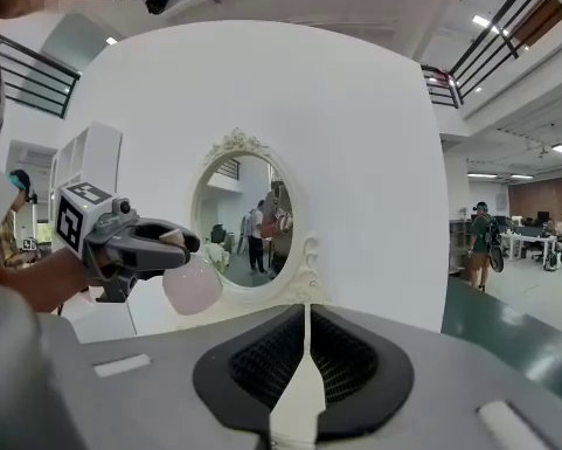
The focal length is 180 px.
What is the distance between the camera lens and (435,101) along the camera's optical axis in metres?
1.691

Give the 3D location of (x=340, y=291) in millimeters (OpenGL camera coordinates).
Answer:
(243, -284, -692)

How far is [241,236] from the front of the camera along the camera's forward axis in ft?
2.561

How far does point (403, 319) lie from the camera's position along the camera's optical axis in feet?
2.151

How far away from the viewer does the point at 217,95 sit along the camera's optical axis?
2.468 feet

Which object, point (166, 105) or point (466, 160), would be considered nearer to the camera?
point (166, 105)

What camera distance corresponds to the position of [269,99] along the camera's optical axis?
2.303ft

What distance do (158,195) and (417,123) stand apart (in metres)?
1.335

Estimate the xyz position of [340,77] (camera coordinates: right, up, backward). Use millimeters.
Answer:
(259, 694, -638)

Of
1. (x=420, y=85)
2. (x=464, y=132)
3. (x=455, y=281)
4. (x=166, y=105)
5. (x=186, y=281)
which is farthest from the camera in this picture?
(x=455, y=281)

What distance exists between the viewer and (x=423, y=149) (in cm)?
59.6

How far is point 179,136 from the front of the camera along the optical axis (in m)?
0.804

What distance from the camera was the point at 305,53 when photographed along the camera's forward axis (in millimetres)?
662

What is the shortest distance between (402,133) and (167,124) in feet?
3.930

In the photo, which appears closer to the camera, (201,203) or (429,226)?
(429,226)

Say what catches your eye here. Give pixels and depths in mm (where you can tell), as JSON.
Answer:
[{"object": "oval mirror", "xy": [244, 229]}, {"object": "bottle", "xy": [193, 288], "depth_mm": 226}]

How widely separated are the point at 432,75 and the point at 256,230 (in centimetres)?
379.5

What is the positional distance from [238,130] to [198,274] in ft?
2.222
